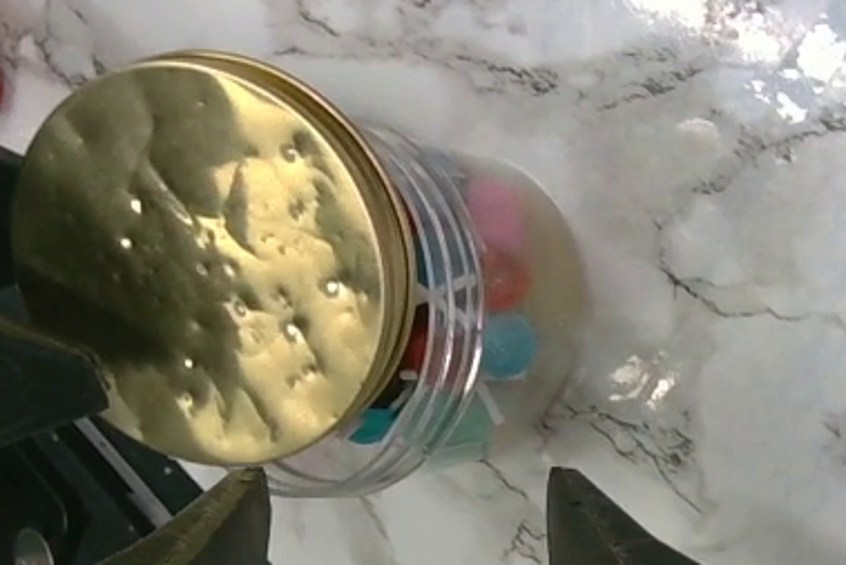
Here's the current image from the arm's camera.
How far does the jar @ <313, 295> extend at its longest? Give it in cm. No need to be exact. 13
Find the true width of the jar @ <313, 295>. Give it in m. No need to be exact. 0.07
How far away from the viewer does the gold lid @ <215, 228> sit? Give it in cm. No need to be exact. 17
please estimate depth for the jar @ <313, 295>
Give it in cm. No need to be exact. 16
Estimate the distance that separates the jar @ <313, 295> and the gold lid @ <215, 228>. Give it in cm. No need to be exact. 2
